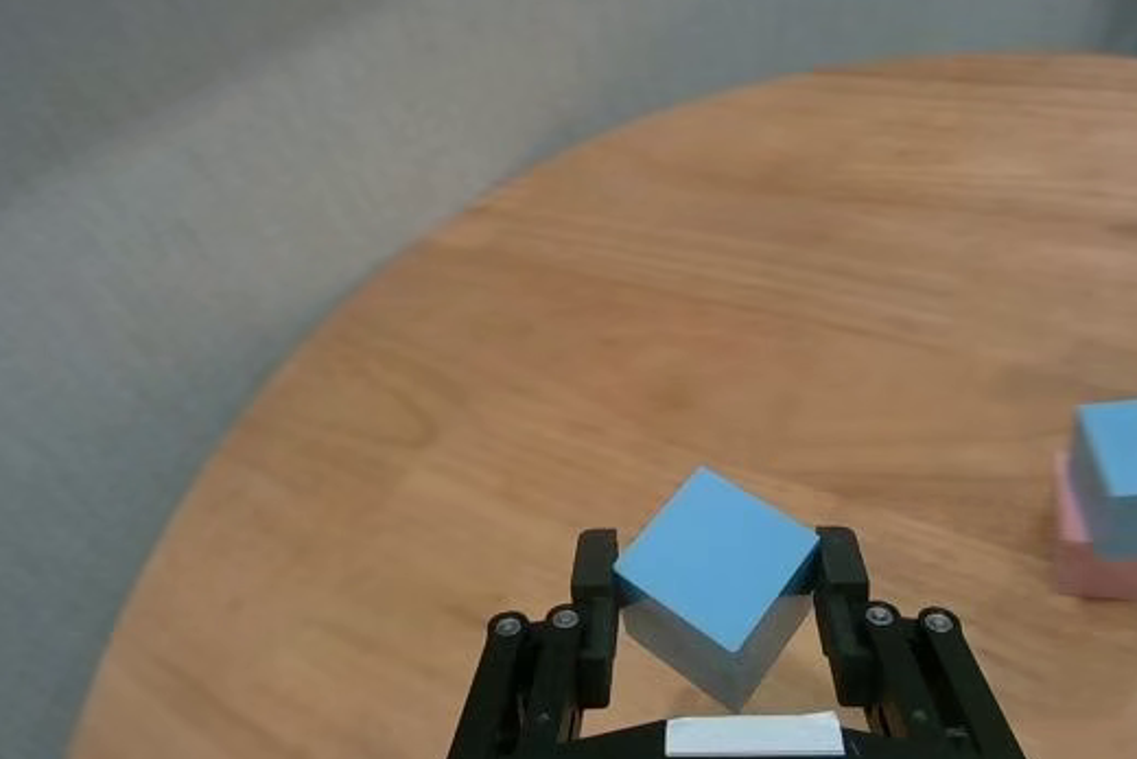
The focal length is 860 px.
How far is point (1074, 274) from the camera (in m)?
0.345
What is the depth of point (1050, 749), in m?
0.225
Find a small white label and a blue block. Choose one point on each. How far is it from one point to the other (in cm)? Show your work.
Small white label: pixel (733, 733), depth ≈ 11.8 cm
Blue block: pixel (713, 574), depth ≈ 16.0 cm
Difference in the image plane ≈ 1.0 cm
Depth difference = 16.0 - 11.8 = 4.2 cm
Distance = sqrt(difference in the image plane^2 + depth difference^2) = sqrt(1.0^2 + 4.2^2) = 4.3 cm
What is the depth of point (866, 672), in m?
0.143
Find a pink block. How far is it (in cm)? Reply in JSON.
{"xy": [1083, 574], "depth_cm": 24.2}
